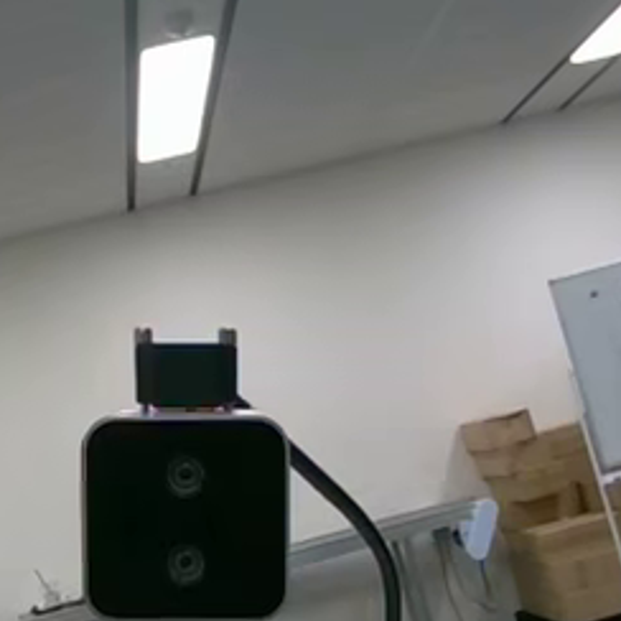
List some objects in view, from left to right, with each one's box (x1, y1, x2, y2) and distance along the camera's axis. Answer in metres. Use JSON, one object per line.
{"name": "black metal part", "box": [135, 333, 239, 410], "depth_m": 0.213}
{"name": "rectangular ceiling light", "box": [137, 36, 216, 163], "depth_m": 3.894}
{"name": "brown cardboard box", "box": [461, 410, 534, 456], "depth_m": 4.850}
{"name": "brown cardboard box", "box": [471, 435, 555, 481], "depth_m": 4.794}
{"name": "brown cardboard box", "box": [537, 422, 590, 463], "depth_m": 4.748}

